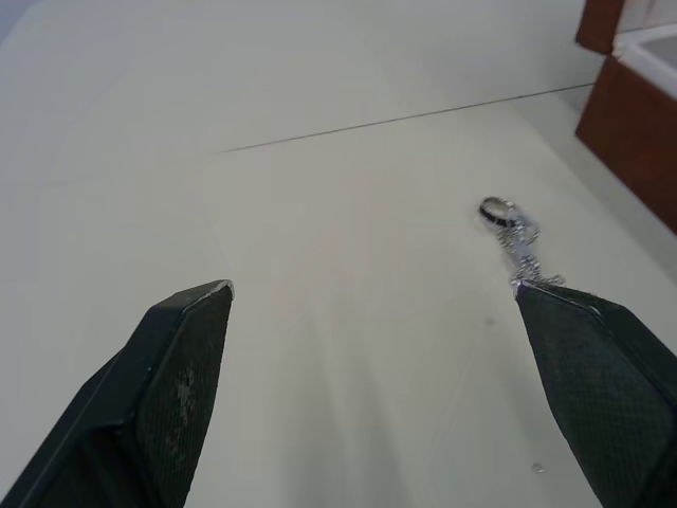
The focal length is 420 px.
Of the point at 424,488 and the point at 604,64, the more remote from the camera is the point at 604,64.
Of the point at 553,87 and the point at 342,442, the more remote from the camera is the point at 553,87.
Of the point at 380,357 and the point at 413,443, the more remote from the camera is the point at 380,357.
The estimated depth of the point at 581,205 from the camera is 22.3 centimetres.
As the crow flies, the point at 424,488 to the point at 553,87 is 28.6 centimetres.
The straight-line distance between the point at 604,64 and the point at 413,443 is 22.7 centimetres.
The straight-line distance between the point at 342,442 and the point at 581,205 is 17.5 centimetres.
